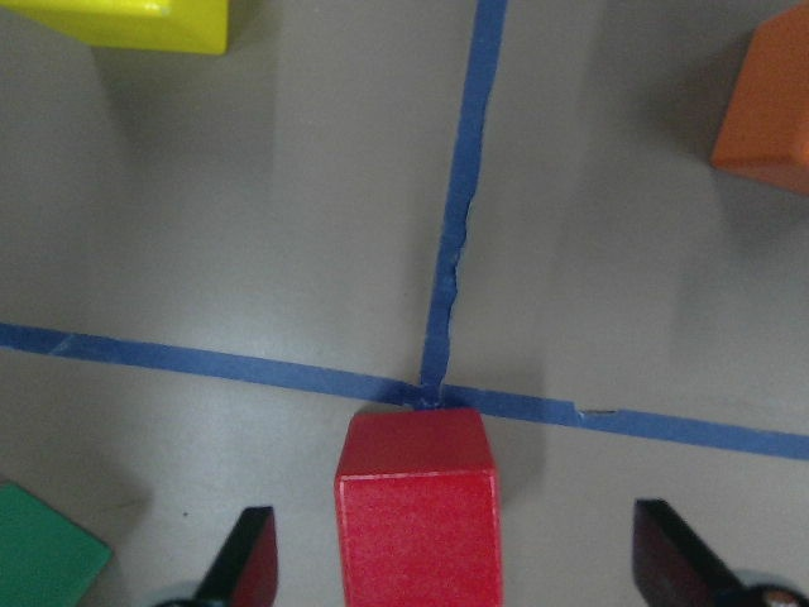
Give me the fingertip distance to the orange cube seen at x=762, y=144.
Approx. 5.6 inches.
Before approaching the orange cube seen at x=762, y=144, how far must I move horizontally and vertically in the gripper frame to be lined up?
Right: 3.7 inches and up: 4.1 inches.
